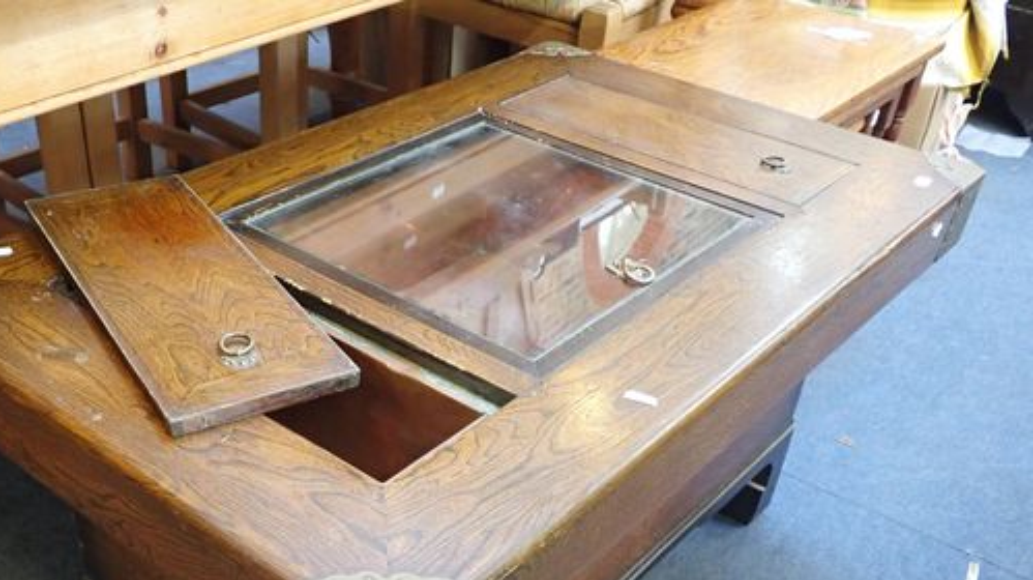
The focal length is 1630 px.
For this image, determine the depth of the glass panel frame. Answer: approximately 1.75 m
For this image, determine the depth of the point at (752, 208). Answer: approximately 1.83 m
For this image, determine the depth of the removable wooden panel seen at (669, 139). Answer: approximately 1.98 m
For this image, determine the depth of the hinged wooden lid seen at (189, 305). Answer: approximately 1.58 m
For this image, determine the depth of the point at (727, 262). Answer: approximately 1.73 m
For this image, determine the depth of the glass top panel seen at (499, 235). Answer: approximately 1.84 m
